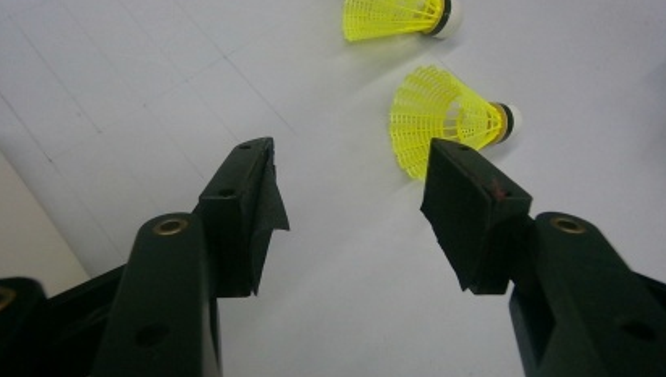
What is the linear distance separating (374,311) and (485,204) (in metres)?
0.135

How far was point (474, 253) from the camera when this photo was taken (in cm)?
8.4

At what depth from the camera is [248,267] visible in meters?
0.083

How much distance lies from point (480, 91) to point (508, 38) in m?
0.058

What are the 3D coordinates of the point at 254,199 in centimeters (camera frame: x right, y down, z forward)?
(-2.0, 0.3, 9.1)

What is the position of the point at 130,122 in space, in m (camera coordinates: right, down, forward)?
(-0.124, -0.040, 0.213)

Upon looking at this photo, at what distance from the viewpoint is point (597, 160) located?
24.5 cm

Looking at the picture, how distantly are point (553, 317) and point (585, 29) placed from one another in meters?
0.311

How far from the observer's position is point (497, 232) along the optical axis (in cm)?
8.0

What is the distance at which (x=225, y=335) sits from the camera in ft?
0.603

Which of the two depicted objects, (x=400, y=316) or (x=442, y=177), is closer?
(x=442, y=177)

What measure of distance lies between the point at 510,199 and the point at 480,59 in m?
0.220

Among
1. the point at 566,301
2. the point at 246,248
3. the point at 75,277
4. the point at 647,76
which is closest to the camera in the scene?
the point at 566,301

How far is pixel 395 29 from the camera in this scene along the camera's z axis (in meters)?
0.240

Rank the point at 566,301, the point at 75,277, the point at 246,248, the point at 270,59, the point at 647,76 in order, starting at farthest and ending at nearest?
the point at 647,76 → the point at 270,59 → the point at 75,277 → the point at 246,248 → the point at 566,301

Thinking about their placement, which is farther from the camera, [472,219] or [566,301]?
[472,219]

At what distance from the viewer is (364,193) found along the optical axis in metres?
0.218

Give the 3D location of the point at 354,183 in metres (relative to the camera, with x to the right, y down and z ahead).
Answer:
(0.013, -0.003, 0.219)

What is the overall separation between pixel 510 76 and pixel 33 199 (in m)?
0.315

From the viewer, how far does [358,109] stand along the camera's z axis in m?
0.235

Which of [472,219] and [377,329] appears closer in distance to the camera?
[472,219]

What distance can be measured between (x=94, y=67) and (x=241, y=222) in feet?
0.690

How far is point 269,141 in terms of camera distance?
112 millimetres
